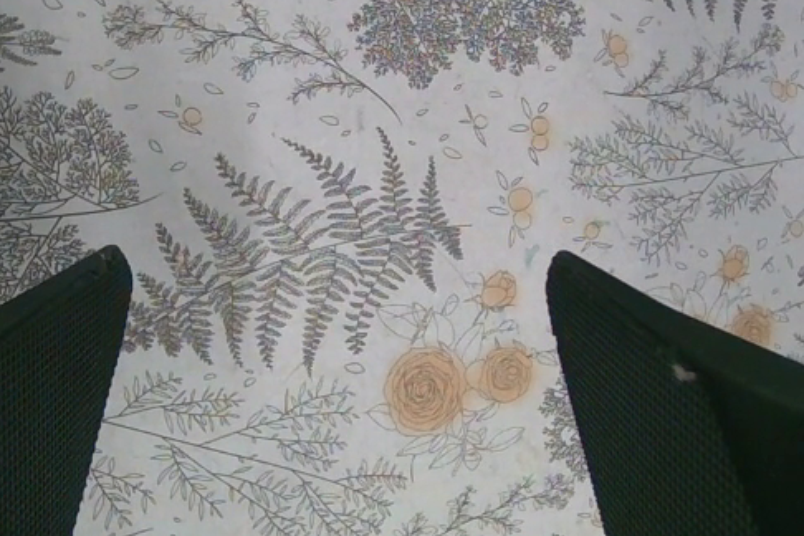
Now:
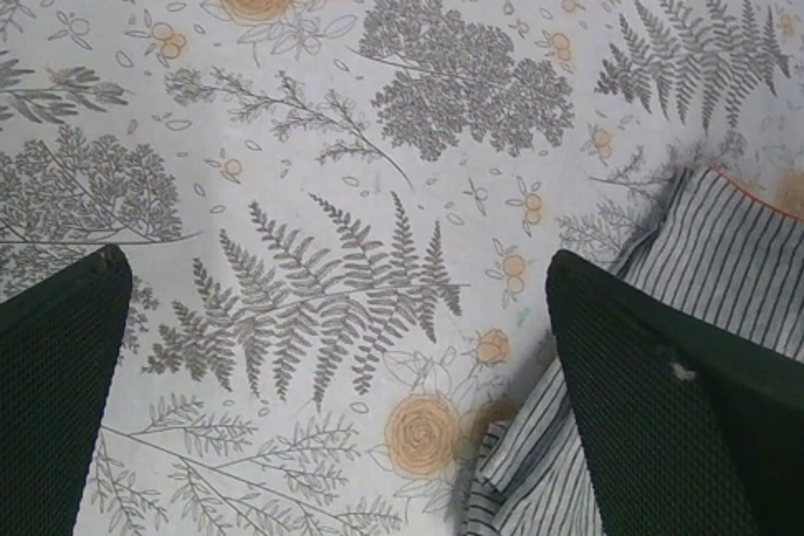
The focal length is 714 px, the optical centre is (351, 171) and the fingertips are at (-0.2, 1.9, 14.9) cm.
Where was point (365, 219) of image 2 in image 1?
[349, 162]
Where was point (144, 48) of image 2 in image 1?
out of view
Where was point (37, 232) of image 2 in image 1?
out of view
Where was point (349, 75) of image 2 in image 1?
out of view
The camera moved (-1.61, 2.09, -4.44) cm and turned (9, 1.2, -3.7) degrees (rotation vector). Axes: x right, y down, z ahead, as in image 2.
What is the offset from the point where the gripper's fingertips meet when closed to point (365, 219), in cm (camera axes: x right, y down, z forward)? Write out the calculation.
In image 1: (349, 162)
Lens distortion: small
Corrected for the turn = (349, 162) rotated by (-9, -1.2, 3.7) degrees = (331, 274)
Disparity in y = 274 - 219 = 55 px
Pixels from centre = 274 - 171 = 103 px
Depth = (focal length * move down - pixels from centre * move ahead) / disparity = (714 * 2.09 - 103 * (-4.44)) / 55 = (1492.26 - (-457.32)) / 55 = 1949.58 / 55 = 35.4 cm
Right of the camera = (x - centre x) * depth / focal length = (365 - 351) * 35.4 / 714 = 0.7 cm
Down from the camera = (y - centre y) * depth / focal length = (219 - 171) * 35.4 / 714 = 2.4 cm
From the fingertips = (right, down, depth) - fingertips = (0.7, 2.4, 35.4) - (-0.2, 1.9, 14.9) = (0.9, 0.5, 20.5) cm
Would the fingertips close on that exact spot? no
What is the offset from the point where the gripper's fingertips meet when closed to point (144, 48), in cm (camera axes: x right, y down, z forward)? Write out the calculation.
In image 1: out of view, so can't triangulate
Estimated depth ≈ 33.1 cm
Right of the camera = (x - centre x) * depth / focal length = (144 - 351) * 33.1 / 714 = -9.6 cm
Down from the camera = (y - centre y) * depth / focal length = (48 - 171) * 33.1 / 714 = -5.7 cm
From the fingertips = (right, down, depth) - fingertips = (-9.6, -5.7, 33.1) - (-0.2, 1.9, 14.9) = (-9.4, -7.6, 18.2) cm
Would the fingertips close on that exact spot? no
